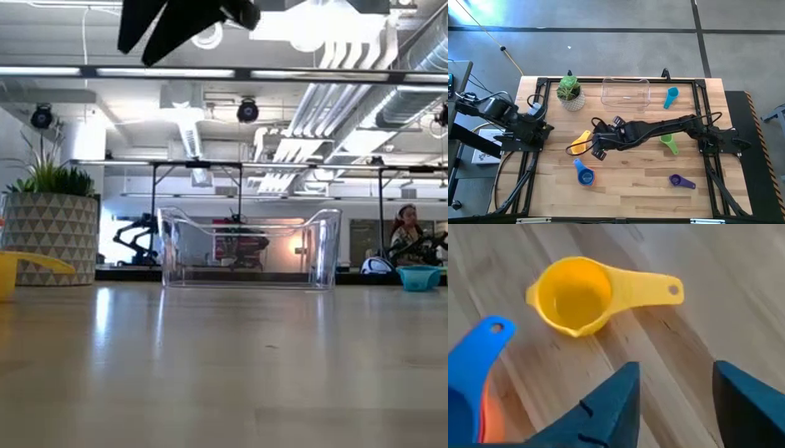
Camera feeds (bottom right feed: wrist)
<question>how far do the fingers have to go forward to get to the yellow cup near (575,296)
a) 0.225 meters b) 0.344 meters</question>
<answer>a</answer>
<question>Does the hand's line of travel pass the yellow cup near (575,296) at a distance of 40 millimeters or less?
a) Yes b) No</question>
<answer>b</answer>
